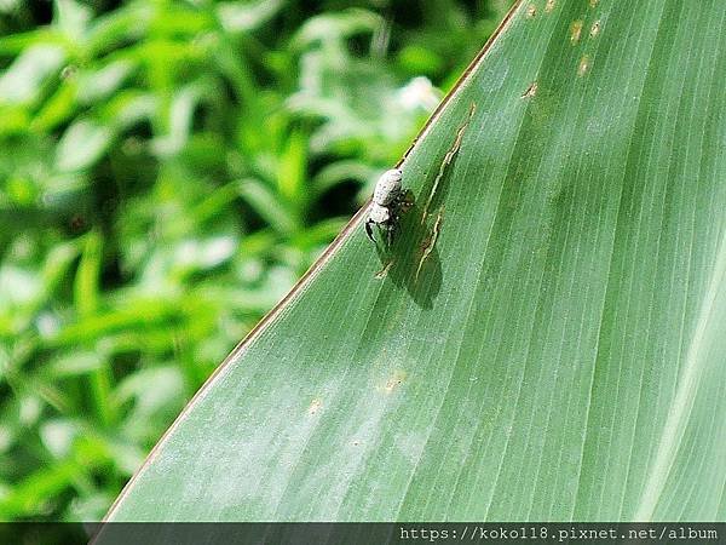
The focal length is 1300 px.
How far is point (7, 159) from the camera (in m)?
0.51
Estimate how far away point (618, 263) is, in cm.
23.0
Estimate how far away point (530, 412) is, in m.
0.23
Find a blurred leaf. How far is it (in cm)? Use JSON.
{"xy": [82, 144], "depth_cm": 50.6}
